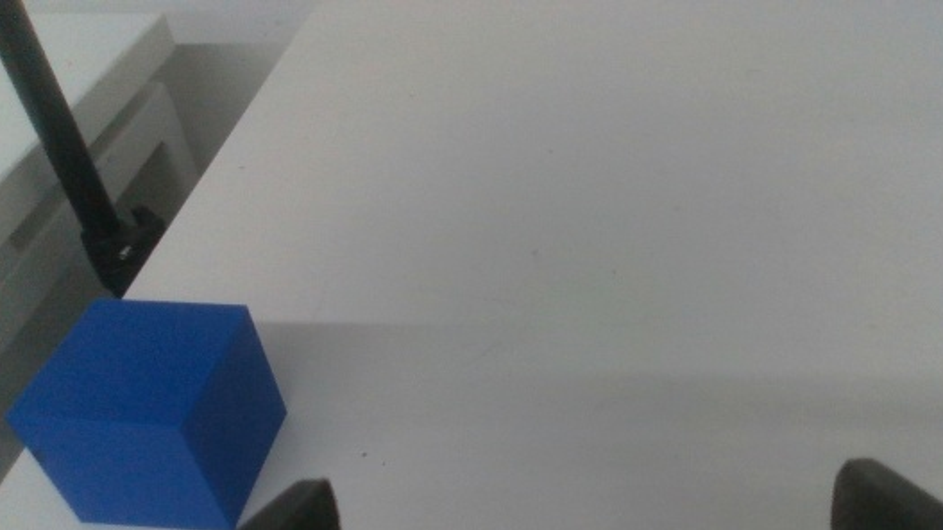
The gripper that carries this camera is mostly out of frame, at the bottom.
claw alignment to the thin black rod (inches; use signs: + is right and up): (-9.8, +2.0)
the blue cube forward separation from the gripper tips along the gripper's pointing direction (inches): 3.6
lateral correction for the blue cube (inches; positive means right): -4.5
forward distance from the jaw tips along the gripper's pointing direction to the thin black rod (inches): 11.3
